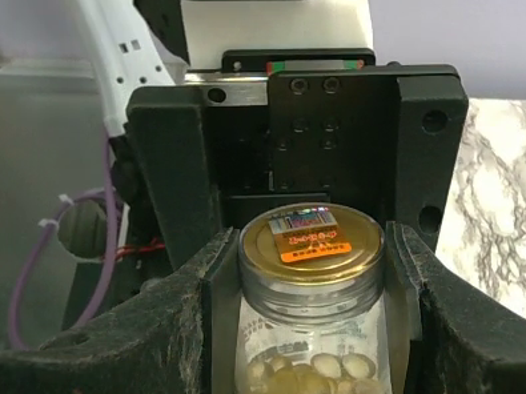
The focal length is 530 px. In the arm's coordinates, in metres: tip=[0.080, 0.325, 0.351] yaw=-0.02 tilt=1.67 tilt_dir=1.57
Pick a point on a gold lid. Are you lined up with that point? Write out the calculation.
Gold lid: pixel (260, 254)
Where the gripper would land if it went straight down: (314, 235)
Gap right in the picture ≈ -0.014 m
Gap up in the picture ≈ -0.013 m
Picture right, in the arm's axes = (cos(yaw), sin(yaw)) = (cos(-0.02), sin(-0.02)) = (1.000, -0.020)
Picture up, in the arm's axes = (-sin(yaw), cos(yaw)) = (0.020, 1.000)
Move = gap right * picture right + gap up * picture up = -0.014 * (1.000, -0.020) + (-0.013) * (0.020, 1.000) = (-0.014, -0.013) m
New position = tip + move = (0.080, 0.325) + (-0.014, -0.013) = (0.066, 0.312) m
Distance to move = sqrt((-0.014)^2 + (-0.013)^2) = 0.019 m
Lined up (within 0.02 m)? 0.019 < 0.02, so yes
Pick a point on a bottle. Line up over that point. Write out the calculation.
Bottle: pixel (313, 385)
Where the gripper would land if it went straight down: (314, 235)
Gap right in the picture ≈ 0.002 m
Gap up in the picture ≈ -0.039 m
Picture right, in the arm's axes = (cos(yaw), sin(yaw)) = (cos(-0.02), sin(-0.02)) = (1.000, -0.020)
Picture up, in the arm's axes = (-sin(yaw), cos(yaw)) = (0.020, 1.000)
Move = gap right * picture right + gap up * picture up = 0.002 * (1.000, -0.020) + (-0.039) * (0.020, 1.000) = (0.001, -0.039) m
New position = tip + move = (0.080, 0.325) + (0.001, -0.039) = (0.081, 0.286) m
Distance to move = sqrt(0.001^2 + (-0.039)^2) = 0.039 m
Lined up already (within 0.02 m)? 0.039 >= 0.02, so no
